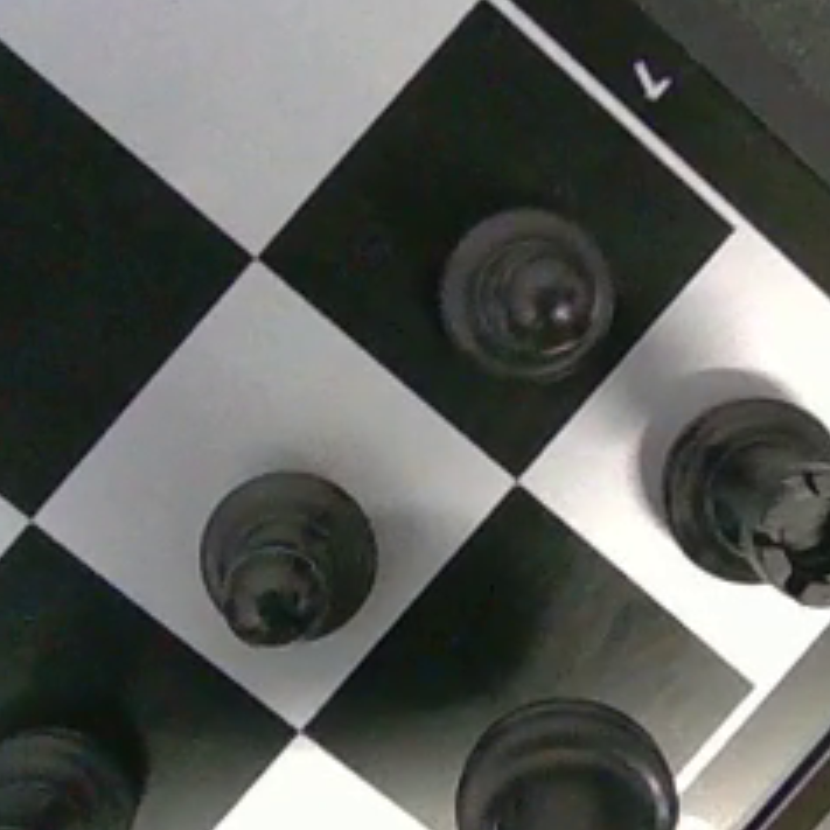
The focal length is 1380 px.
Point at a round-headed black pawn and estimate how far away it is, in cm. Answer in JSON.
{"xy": [527, 292], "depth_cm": 10.6}
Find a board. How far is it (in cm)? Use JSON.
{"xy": [5, 36], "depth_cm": 11.9}
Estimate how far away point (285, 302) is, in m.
0.125
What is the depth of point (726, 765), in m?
0.136
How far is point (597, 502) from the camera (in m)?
0.131
